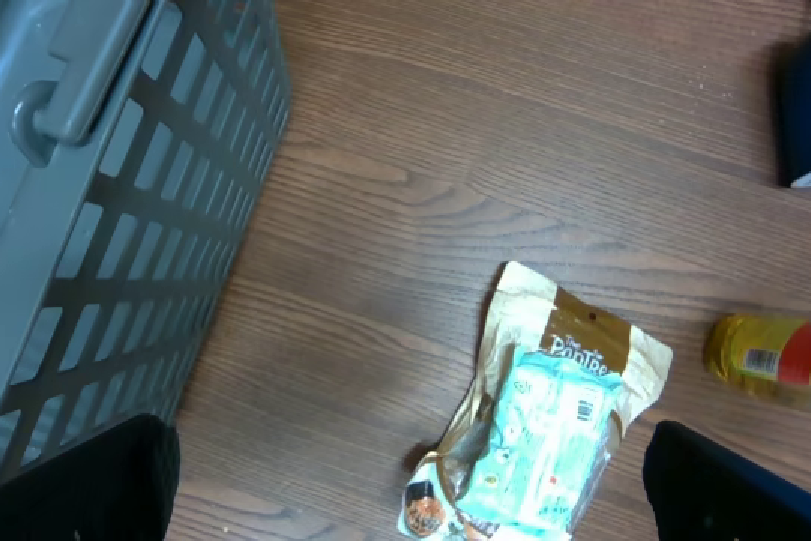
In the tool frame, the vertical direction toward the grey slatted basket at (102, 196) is up.
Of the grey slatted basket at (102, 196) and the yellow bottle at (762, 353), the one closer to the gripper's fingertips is the grey slatted basket.
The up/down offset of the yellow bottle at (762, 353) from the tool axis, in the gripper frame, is 5.1 inches down.
